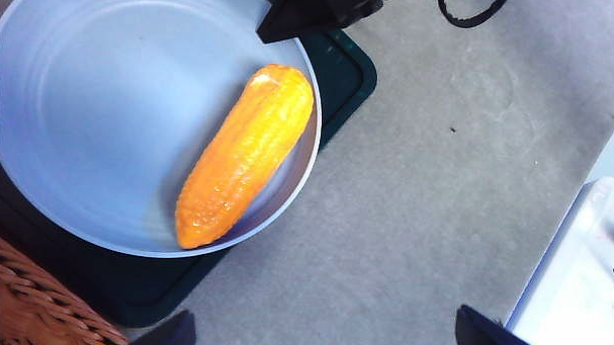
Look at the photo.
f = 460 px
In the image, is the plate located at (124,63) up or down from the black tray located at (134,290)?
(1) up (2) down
1
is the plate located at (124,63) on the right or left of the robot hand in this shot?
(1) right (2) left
2
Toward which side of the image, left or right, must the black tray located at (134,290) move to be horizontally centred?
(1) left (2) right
2
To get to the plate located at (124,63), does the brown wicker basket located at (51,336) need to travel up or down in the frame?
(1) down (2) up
2
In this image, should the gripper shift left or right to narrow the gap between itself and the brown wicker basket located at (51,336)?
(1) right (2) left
2
